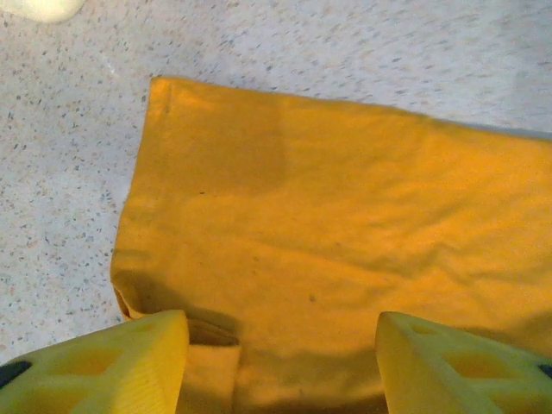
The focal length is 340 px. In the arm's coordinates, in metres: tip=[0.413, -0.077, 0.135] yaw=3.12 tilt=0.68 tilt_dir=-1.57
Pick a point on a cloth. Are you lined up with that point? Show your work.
Cloth: pixel (285, 219)
Going straight down, the gripper lands at: (285, 300)
Error right in the image ≈ 0.000 m
Error up in the image ≈ 0.051 m
Image right, in the arm's axes = (cos(yaw), sin(yaw)) = (cos(3.12), sin(3.12)) = (-1.000, 0.022)
Image up, in the arm's axes = (-sin(yaw), cos(yaw)) = (-0.022, -1.000)
Move = error right × image right + error up × image up = 0.000 × (-1.000, 0.022) + 0.051 × (-0.022, -1.000) = (-0.001, -0.051) m
Goal = tip + move = (0.413, -0.077) + (-0.001, -0.051) = (0.412, -0.128) m
Distance to move = √((-0.001)² + (-0.051)²) = 0.051 m
Lined up (within 0.02 m)? 0.051 ≥ 0.02, so no
